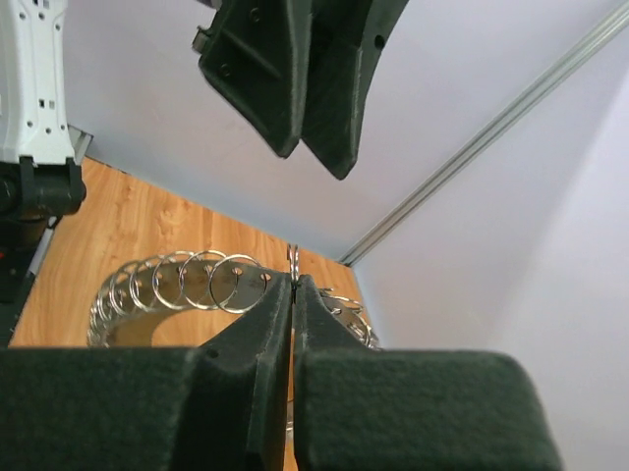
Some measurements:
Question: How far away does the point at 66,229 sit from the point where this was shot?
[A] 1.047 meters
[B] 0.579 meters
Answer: B

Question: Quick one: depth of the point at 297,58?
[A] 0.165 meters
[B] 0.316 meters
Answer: A

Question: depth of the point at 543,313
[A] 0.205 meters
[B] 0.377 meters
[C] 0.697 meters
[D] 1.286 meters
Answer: C

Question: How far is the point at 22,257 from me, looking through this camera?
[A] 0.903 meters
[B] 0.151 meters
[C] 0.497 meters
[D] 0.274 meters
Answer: C

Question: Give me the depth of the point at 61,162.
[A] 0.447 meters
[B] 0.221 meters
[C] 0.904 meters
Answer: A

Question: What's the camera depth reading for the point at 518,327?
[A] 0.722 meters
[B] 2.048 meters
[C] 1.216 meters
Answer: A

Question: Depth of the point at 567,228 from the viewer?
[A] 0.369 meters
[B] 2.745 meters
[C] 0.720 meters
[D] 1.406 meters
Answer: C

